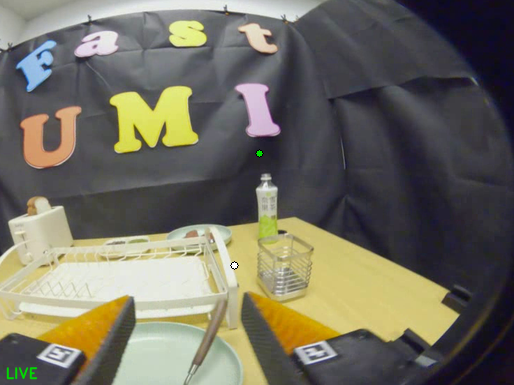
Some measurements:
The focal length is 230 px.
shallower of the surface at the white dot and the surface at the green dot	The surface at the white dot
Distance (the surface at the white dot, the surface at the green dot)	0.605 m
